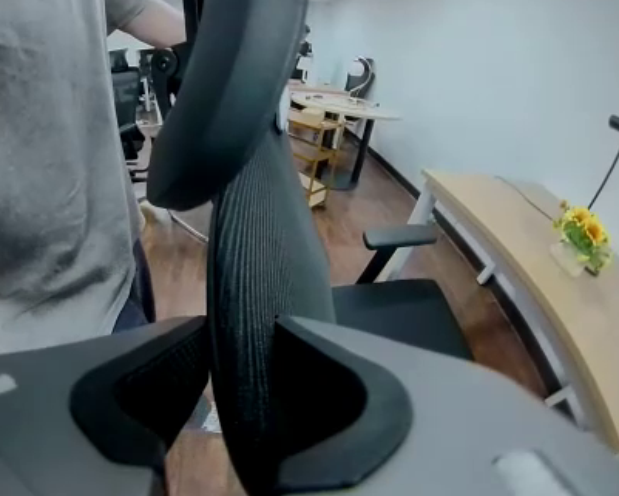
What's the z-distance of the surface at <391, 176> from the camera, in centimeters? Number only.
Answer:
258.4
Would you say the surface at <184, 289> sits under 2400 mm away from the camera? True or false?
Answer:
true
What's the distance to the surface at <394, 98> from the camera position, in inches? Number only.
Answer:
92.1
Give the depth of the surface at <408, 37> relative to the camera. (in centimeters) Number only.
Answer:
186.2
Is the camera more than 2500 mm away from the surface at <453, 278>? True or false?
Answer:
false
